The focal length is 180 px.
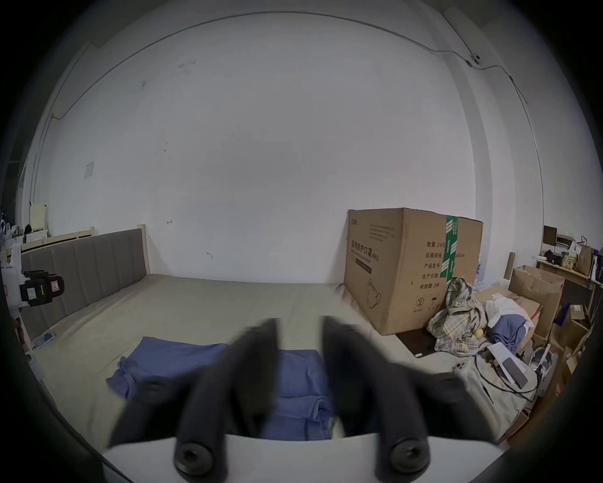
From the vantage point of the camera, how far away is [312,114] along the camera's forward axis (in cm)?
101.2

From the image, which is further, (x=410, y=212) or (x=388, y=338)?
(x=388, y=338)

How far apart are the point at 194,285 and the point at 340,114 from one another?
1504 millimetres

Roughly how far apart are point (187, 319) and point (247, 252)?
59.0 centimetres

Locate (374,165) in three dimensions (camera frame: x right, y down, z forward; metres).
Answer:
(0.504, -0.525, 1.095)

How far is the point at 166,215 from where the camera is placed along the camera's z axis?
3.448 ft

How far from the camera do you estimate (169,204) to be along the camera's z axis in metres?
1.041

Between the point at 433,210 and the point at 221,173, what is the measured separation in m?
1.605

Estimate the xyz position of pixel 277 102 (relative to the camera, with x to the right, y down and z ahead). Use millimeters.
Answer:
(-167, -959, 984)

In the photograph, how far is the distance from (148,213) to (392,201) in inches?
72.04

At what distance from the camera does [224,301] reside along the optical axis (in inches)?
33.02

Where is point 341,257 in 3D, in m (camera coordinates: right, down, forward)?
(0.272, 0.106, 1.188)

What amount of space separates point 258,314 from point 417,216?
2.514ft

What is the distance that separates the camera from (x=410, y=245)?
0.553 metres

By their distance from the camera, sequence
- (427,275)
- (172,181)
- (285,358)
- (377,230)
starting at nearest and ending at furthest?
1. (285,358)
2. (427,275)
3. (377,230)
4. (172,181)

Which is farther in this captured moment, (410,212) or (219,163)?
(219,163)

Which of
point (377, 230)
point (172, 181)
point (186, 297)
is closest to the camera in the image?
point (377, 230)

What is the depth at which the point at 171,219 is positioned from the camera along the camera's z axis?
3.477ft

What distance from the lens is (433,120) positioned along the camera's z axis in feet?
3.416

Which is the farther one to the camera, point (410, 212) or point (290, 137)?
point (290, 137)

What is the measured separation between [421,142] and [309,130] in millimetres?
910

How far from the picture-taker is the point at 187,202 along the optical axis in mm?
1052

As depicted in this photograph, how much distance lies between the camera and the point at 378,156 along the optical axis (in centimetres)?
108.4
